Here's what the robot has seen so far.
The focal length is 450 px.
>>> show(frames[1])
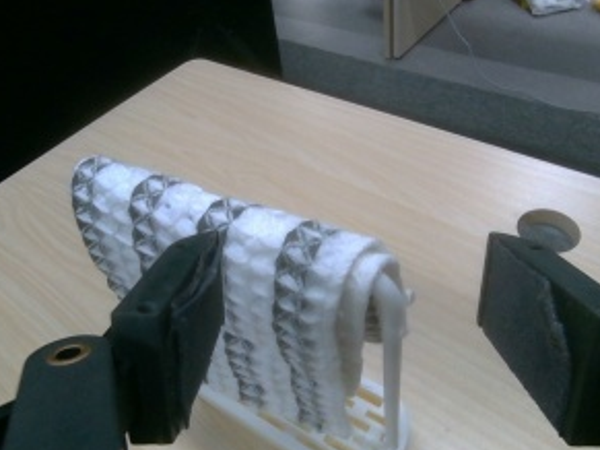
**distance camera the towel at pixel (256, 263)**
15.6 cm.

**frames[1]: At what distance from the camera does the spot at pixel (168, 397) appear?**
6.9 cm.

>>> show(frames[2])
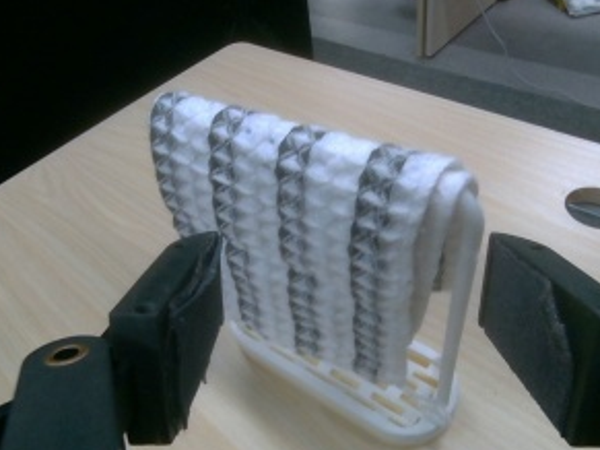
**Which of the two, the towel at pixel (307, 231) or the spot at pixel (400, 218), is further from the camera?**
The towel at pixel (307, 231).

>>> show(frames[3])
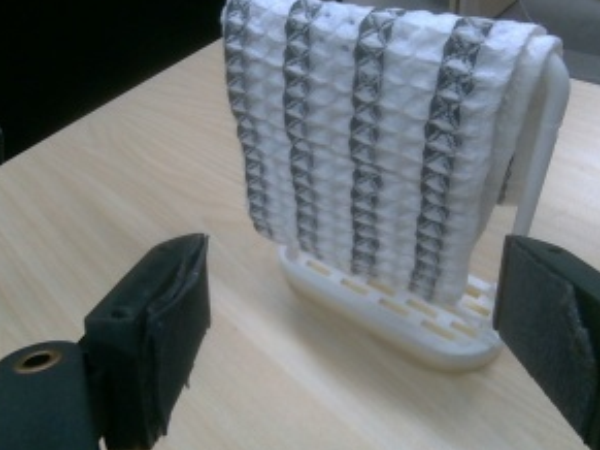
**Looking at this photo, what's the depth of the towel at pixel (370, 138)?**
19.4 cm.

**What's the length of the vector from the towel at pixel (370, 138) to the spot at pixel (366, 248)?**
6.9 cm.

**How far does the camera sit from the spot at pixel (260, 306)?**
32.7 cm.

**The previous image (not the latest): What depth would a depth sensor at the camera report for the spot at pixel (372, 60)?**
181.2 cm.

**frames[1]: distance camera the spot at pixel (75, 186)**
19.5 cm.

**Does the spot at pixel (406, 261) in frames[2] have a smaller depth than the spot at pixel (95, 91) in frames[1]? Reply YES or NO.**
YES.

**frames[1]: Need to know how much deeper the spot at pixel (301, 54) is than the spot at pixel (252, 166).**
142.2 cm.

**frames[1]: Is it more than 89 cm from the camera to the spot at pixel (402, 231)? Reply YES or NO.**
NO.

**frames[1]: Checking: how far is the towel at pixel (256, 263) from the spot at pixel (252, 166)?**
34.4 cm.

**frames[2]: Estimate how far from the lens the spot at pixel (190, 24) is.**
136.3 cm.

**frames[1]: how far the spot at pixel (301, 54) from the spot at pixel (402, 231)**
168.4 cm.

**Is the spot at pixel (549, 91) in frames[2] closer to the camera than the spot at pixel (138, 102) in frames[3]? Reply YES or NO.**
NO.

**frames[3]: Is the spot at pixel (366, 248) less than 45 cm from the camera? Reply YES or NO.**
YES.

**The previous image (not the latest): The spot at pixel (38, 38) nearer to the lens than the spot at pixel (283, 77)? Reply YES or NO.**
NO.

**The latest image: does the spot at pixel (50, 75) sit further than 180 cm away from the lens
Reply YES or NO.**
NO.

